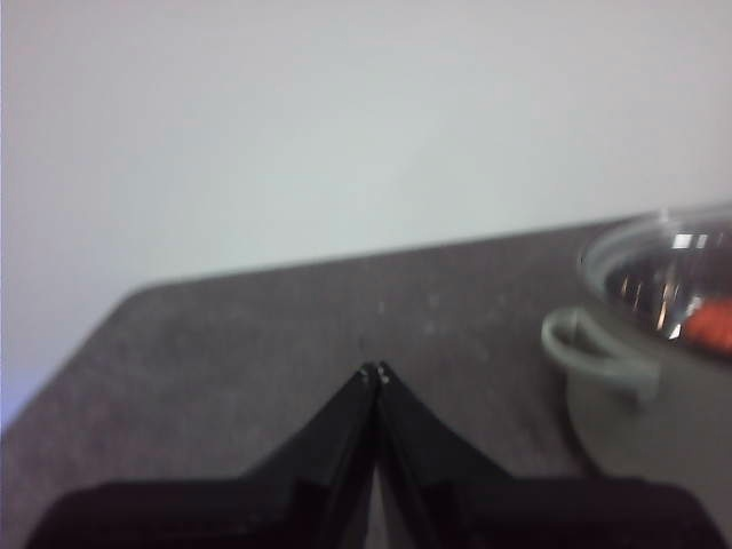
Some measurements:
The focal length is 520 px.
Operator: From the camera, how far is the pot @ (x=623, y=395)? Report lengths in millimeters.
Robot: 281 mm
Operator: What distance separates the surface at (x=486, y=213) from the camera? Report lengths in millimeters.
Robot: 825 mm
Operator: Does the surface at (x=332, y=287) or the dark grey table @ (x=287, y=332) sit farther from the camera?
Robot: the surface at (x=332, y=287)
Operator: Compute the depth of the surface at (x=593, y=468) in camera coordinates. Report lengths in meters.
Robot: 0.36 m
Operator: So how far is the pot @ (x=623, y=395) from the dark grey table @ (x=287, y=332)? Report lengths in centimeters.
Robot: 40 cm
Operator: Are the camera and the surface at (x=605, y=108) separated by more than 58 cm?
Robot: yes
